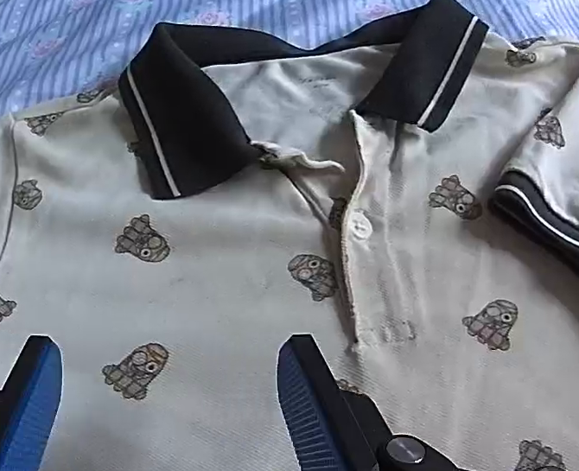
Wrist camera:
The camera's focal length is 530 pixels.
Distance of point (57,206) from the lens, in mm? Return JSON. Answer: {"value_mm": 215}
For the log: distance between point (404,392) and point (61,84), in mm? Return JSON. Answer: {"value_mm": 233}
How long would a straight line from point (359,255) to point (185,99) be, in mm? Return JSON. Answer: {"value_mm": 104}
